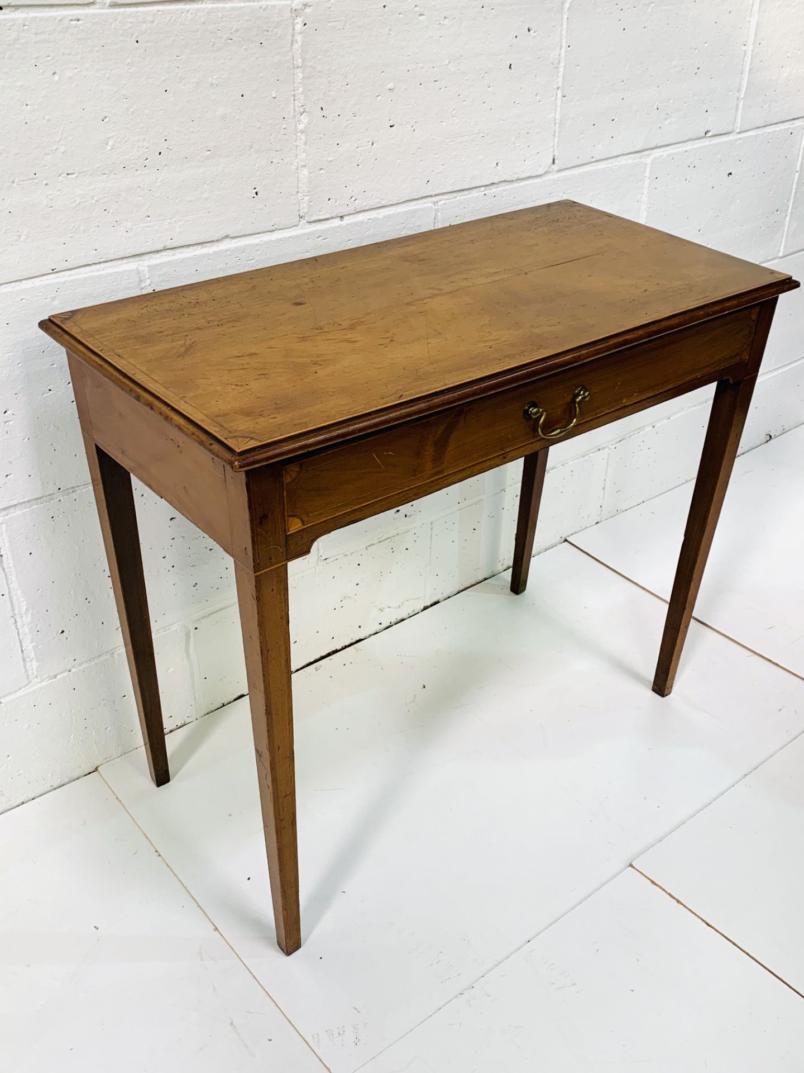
[request] Judging by the image, how wide do you think the front table leg seen at column 273, row 733 is?
[reply] 0.04m.
[request] Length of the white brick block seen at column 287, row 245?
[reply] 0.40m.
